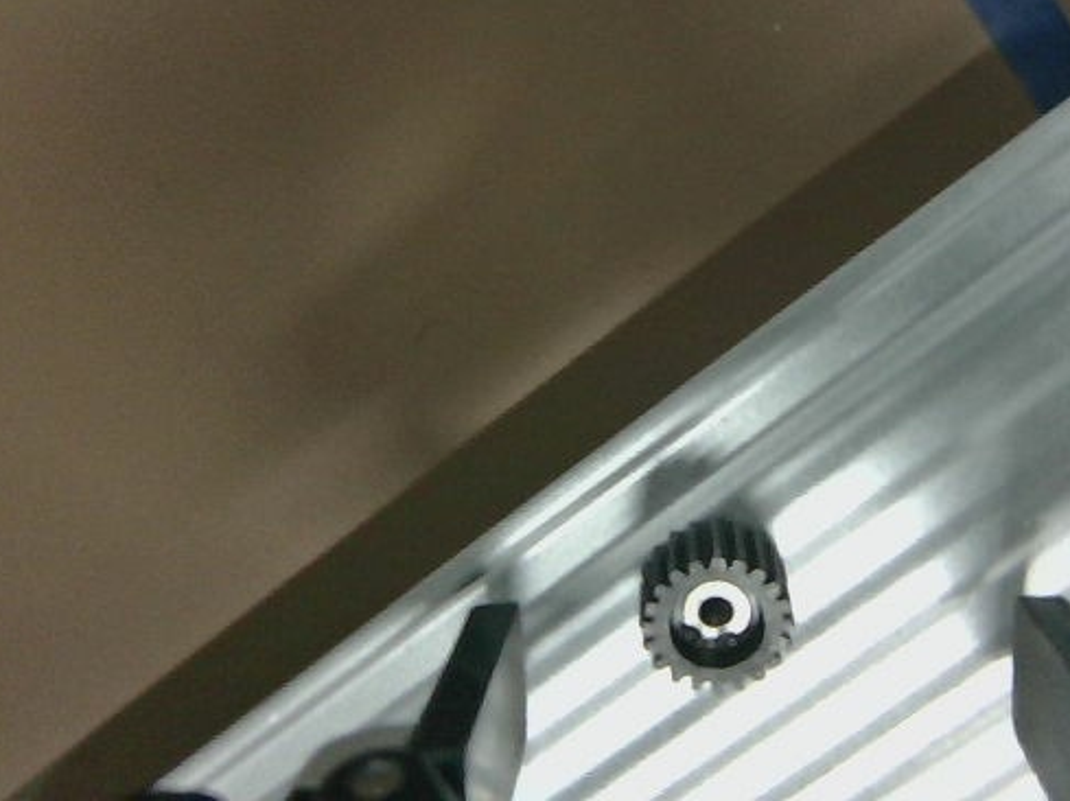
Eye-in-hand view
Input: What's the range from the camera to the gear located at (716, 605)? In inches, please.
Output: The camera is 5.6 inches from the gear located at (716, 605).
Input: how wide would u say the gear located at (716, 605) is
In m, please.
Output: Something like 0.020 meters.
